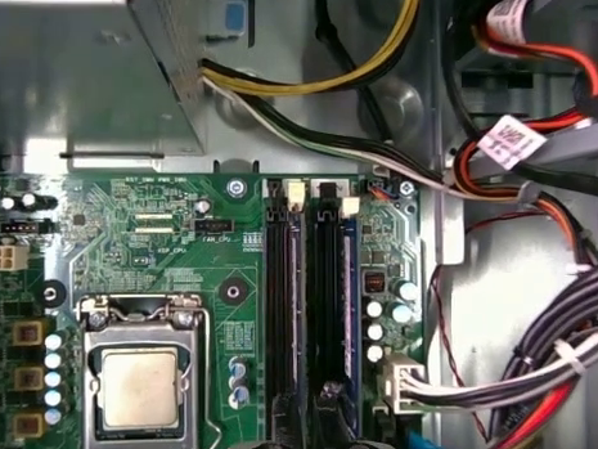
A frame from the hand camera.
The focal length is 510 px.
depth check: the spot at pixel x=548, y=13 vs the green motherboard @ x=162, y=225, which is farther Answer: Farther: the green motherboard @ x=162, y=225
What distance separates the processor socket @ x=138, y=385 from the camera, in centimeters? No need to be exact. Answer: Its depth is about 20 cm.
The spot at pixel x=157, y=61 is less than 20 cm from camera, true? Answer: Yep
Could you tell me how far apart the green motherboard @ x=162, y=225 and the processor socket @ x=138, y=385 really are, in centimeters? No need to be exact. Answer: I get 7 cm.
